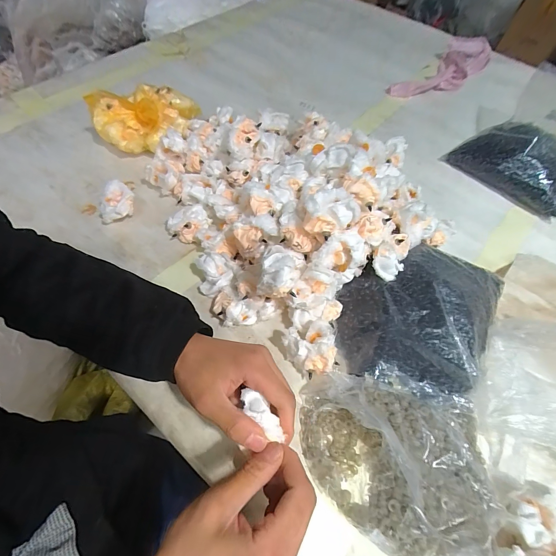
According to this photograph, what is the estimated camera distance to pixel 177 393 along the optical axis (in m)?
0.322

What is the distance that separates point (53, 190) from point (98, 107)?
144 mm

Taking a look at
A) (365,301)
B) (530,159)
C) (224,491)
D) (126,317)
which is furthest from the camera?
(530,159)

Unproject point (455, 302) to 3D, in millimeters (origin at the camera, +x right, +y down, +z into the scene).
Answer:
(214, 29, 357)

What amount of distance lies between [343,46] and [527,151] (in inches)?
18.50

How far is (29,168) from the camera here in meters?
0.461

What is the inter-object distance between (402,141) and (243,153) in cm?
27.8

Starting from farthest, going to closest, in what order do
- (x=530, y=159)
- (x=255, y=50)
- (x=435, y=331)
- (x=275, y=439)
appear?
(x=255, y=50)
(x=530, y=159)
(x=435, y=331)
(x=275, y=439)

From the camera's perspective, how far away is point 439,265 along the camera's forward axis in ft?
1.271

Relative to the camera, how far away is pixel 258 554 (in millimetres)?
186

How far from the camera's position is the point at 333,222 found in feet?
1.085

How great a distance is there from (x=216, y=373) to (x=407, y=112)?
66.1cm

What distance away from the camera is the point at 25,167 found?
461mm

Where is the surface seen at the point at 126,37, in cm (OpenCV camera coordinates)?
(-41.6, -66.2, 81.5)

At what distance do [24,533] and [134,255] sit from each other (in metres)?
0.299

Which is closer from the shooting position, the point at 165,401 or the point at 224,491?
the point at 224,491

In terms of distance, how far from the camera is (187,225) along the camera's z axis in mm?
407

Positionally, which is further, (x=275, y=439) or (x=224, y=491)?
(x=275, y=439)

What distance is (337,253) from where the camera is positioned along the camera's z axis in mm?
343

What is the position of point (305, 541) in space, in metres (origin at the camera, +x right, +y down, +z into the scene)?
(0.026, 0.243, 0.273)

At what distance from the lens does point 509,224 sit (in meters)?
0.477

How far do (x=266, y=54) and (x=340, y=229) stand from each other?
1.901 ft

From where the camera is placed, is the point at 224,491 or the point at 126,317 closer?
the point at 224,491
